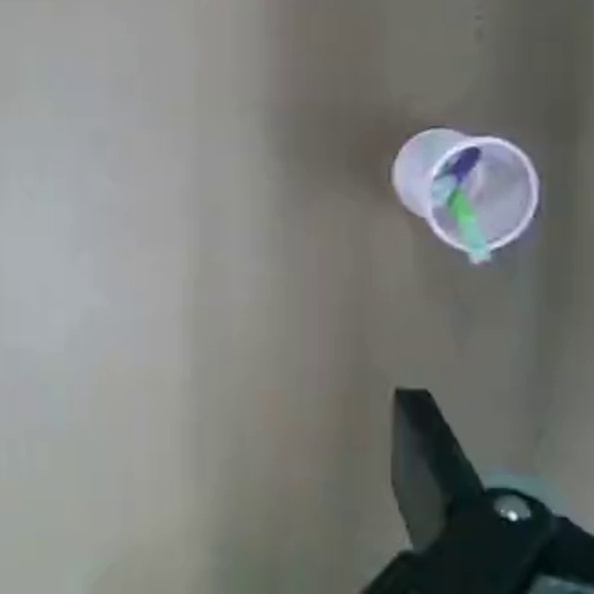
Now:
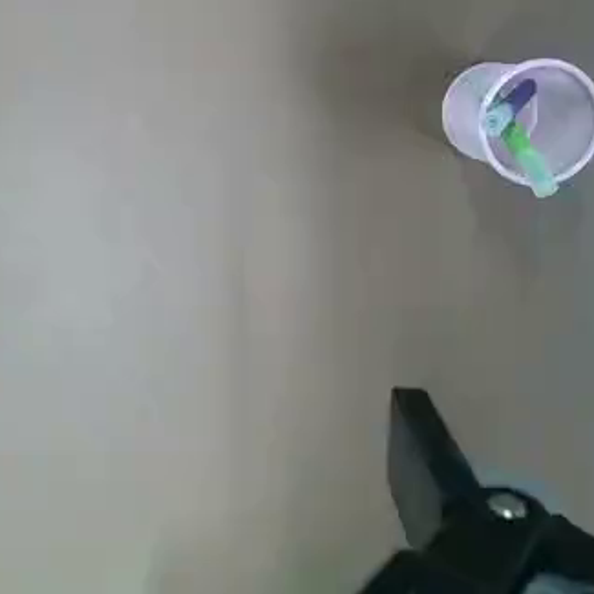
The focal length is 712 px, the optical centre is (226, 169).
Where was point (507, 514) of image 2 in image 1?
on the gripper
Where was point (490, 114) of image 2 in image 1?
[435, 186]
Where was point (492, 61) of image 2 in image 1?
[446, 127]
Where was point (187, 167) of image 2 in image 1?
[151, 207]
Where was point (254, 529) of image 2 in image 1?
[190, 552]
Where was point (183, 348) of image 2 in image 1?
[134, 377]
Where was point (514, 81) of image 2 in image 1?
[460, 153]
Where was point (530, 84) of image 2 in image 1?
[475, 157]
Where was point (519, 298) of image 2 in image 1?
[453, 349]
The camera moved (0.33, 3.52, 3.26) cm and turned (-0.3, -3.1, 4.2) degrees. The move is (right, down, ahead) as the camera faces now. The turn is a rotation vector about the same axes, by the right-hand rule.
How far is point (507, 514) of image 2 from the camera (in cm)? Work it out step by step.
In image 1: it moves with the camera, so can't triangulate
Estimated depth ≈ 9.4 cm
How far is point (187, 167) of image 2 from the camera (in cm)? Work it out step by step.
In image 1: (151, 207)
Lens distortion: small
Without the rotation = (151, 207) rotated by (0.3, 3.1, -4.2) degrees = (193, 207)
Parallax in y = 207 - 167 = 40 px
Pixels from centre = 207 - 169 = 38 px
Depth = (focal length × move down - pixels from centre × move ahead) / parallax = (712 × 3.52 - 38 × 3.26) / 40 = (2506.24 - 123.88) / 40 = 2382.36 / 40 = 59.6 cm
